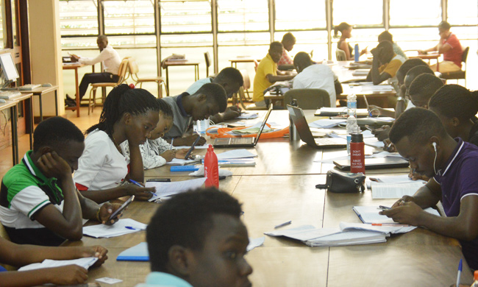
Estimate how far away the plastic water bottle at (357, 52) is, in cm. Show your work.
Edge pixels: (357, 43), (357, 62)
Actual size: about 30.6 cm
Size in pixels = 62 - 43 = 19 px
Focal length: about 580 px
Depth = focal length * actual size / size in pixels = 580 * 30.6 / 19 = 934.1 cm
